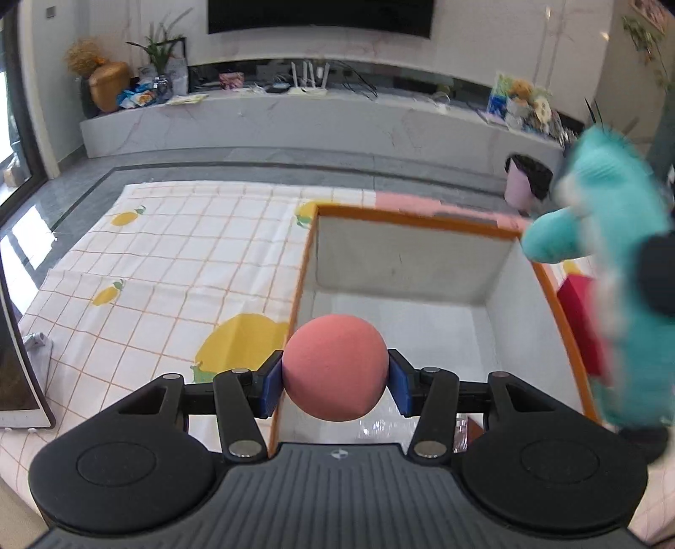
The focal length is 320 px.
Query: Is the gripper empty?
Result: No, it isn't.
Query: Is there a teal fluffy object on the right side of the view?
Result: Yes, there is.
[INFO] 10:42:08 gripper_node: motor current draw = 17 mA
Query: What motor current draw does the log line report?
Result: 17 mA
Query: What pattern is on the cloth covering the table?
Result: It has a grid of thin lines with yellow lemons printed on it.
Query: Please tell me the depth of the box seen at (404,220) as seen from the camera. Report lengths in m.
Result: 0.28 meters.
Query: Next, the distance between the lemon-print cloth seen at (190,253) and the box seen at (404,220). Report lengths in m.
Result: 0.28 meters.
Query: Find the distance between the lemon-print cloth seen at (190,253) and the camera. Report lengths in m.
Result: 0.39 meters.
